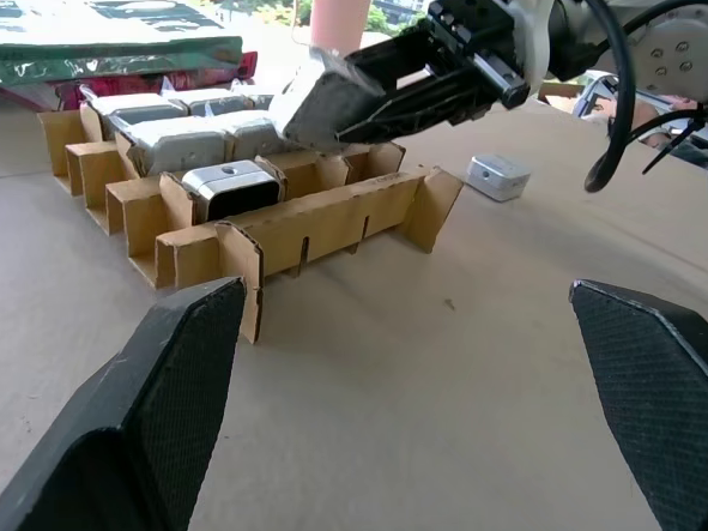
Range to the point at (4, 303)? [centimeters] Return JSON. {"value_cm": 18.8}
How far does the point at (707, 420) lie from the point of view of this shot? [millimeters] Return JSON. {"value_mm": 63}
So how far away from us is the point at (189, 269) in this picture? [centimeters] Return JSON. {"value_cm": 19.7}
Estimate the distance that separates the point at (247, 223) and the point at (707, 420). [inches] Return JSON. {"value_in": 6.9}
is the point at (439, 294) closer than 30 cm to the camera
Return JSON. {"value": true}
